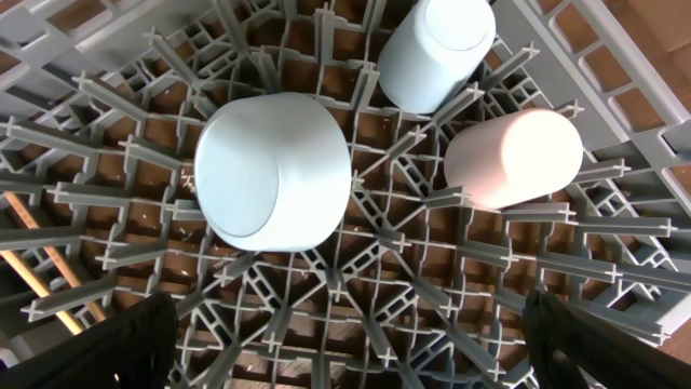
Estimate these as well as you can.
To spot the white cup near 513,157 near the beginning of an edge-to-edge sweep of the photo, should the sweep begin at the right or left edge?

Right.

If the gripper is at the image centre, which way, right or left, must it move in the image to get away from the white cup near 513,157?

Left.

